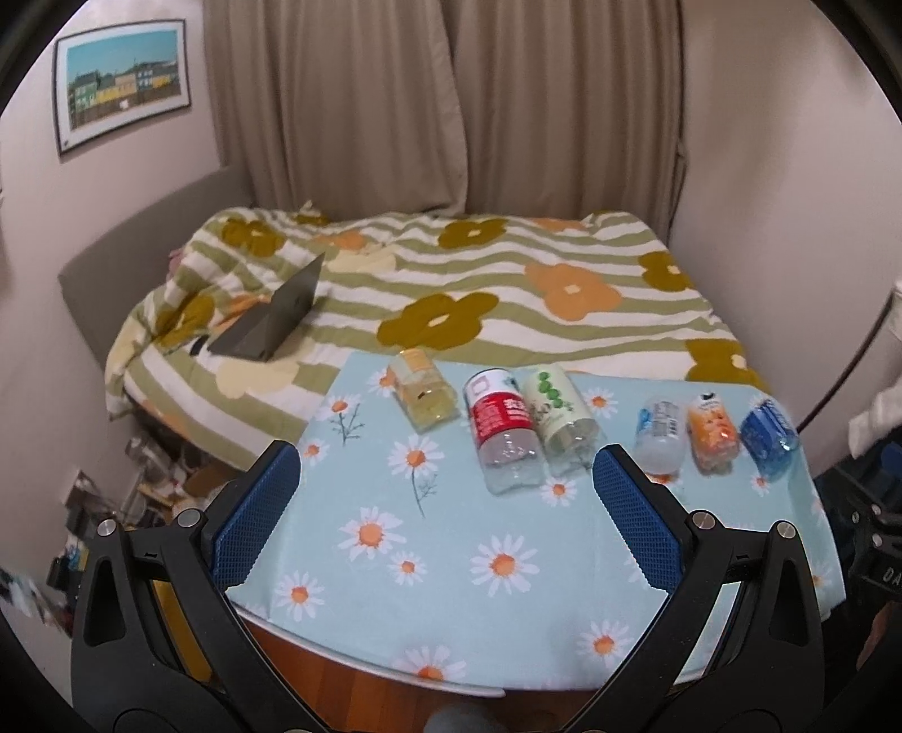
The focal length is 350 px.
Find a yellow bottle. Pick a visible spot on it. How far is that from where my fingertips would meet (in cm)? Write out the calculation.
Where the fingertips would meet: at (448, 435), depth ≈ 13.1 cm
Yellow bottle: at (427, 398), depth ≈ 38.8 cm
Ahead = object depth − fingertip depth = 38.8 − 13.1 = 25.7 cm
Right of the fingertips ≈ -2.3 cm
Down from the fingertips ≈ 2.5 cm
Straight-line distance = √(ahead² + right² + down²) = √(25.7² + (-2.3)² + 2.5²) = 25.9 cm
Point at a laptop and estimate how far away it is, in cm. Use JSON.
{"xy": [248, 339], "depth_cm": 85.5}
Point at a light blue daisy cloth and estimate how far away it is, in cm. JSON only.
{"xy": [393, 561], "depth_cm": 28.6}
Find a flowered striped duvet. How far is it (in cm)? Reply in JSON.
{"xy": [593, 296], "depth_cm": 93.7}
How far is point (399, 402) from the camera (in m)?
0.45
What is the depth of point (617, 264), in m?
1.07
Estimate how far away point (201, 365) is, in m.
0.79
